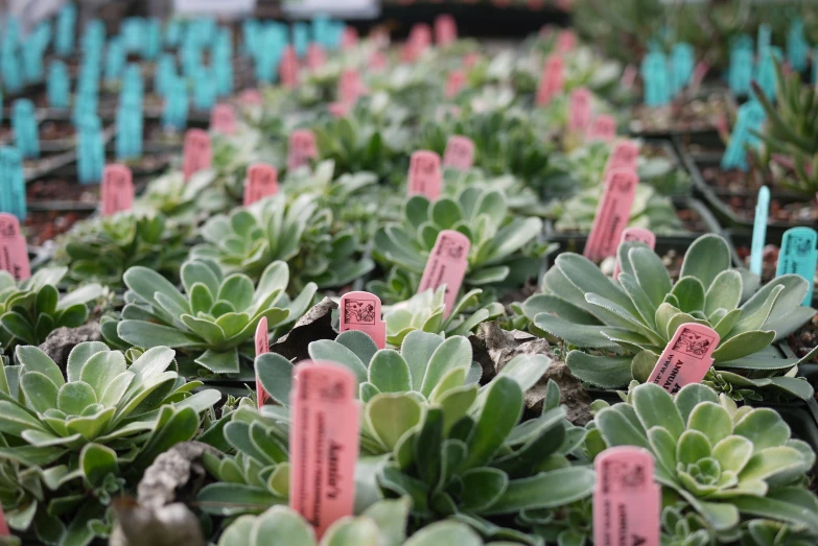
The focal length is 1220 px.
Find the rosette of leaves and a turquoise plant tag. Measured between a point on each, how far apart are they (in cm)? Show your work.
Rosette of leaves: at (206, 311), depth: about 62.1 cm
Turquoise plant tag: at (760, 231), depth: about 65.4 cm
Offset across the image: about 29.5 cm
Depth offset = 65.4 - 62.1 = 3.3 cm
Distance = sqrt(offset across the image^2 + depth offset^2) = sqrt(29.5^2 + 3.3^2) = 29.7 cm
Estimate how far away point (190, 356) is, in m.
0.614
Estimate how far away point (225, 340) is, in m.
0.603
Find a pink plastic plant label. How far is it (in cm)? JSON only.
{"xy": [323, 442], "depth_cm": 45.8}
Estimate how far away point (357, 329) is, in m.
0.565
